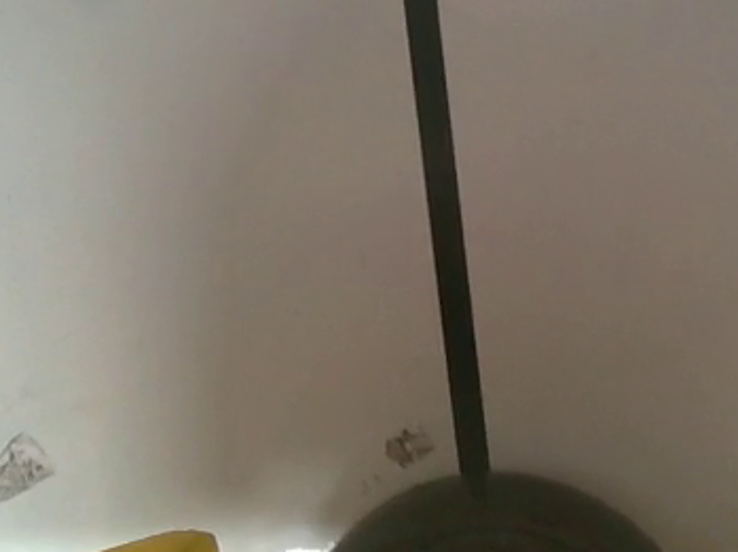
Tell me whether the spot at pixel (641,546) is closer to the camera than the spot at pixel (83,550).
(1) Yes (2) No

1

How far back from the lens is the spot at pixel (155,474)?
(1) 117mm (2) 68mm

1

what is distance of the spot at pixel (717,201) to the camera
(1) 92mm (2) 47mm (3) 25mm (4) 13mm

1

